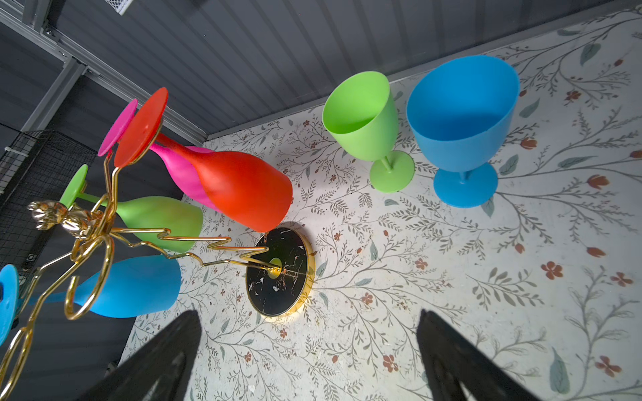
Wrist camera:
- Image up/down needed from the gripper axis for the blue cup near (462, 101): Up
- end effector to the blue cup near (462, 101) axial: 19cm
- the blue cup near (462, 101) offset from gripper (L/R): Right by 16cm
